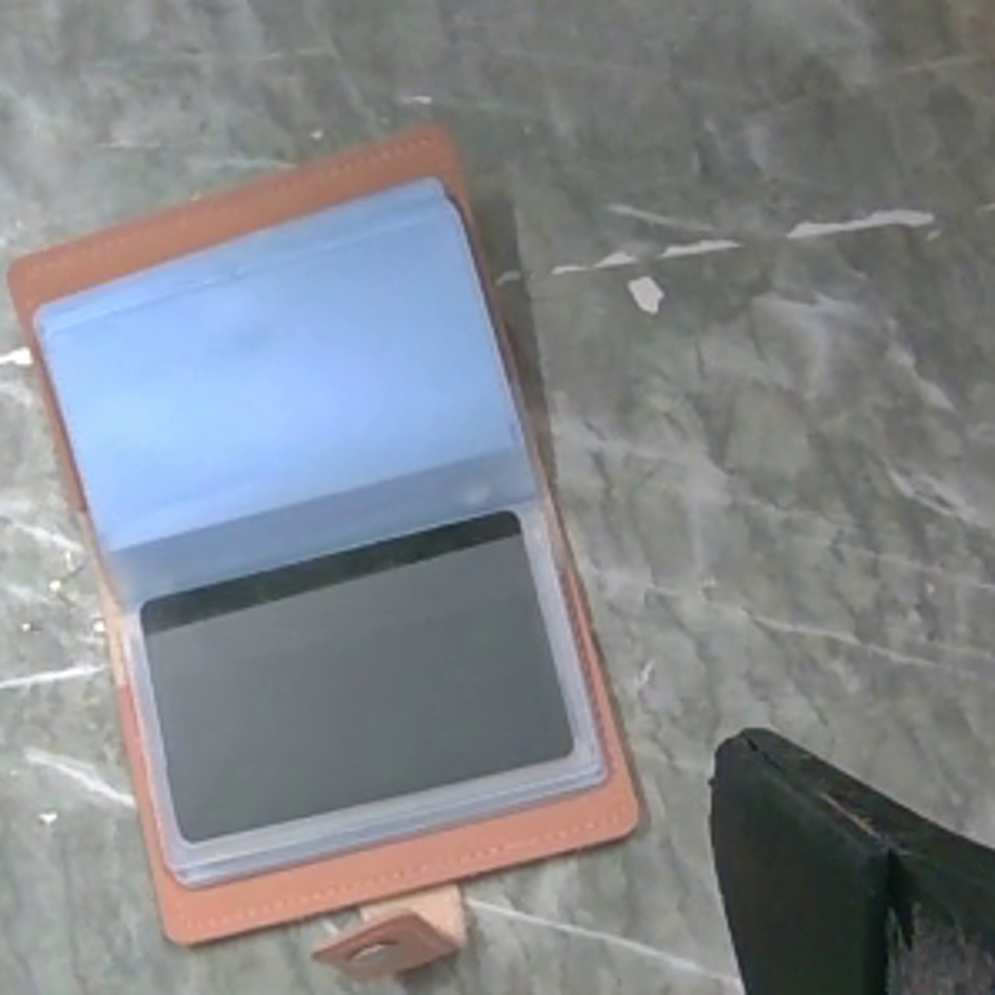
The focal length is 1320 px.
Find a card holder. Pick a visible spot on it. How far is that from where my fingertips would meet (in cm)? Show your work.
Where the fingertips would meet: pixel (361, 743), depth ≈ 14.9 cm
Card holder: pixel (368, 712), depth ≈ 27.8 cm
Forward = object depth - fingertip depth = 27.8 - 14.9 = 12.9 cm
Right of the fingertips ≈ -0.1 cm
Down from the fingertips ≈ 0.8 cm
Total distance = sqrt(forward^2 + right^2 + down^2) = sqrt(12.9^2 + (-0.1)^2 + 0.8^2) = 12.9 cm
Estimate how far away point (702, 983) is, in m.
0.266
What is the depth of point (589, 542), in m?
0.287
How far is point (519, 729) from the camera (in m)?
0.273
